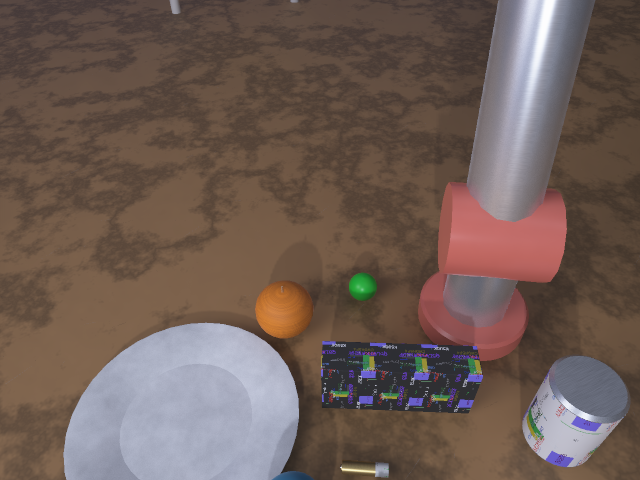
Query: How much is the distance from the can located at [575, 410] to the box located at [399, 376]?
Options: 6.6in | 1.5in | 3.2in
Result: 6.6in
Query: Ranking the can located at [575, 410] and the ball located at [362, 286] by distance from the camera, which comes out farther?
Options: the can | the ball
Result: the ball
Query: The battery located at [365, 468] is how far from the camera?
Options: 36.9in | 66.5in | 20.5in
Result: 20.5in
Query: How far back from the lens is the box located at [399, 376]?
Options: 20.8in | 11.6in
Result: 20.8in
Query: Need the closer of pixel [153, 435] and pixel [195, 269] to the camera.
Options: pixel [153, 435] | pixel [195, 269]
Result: pixel [153, 435]
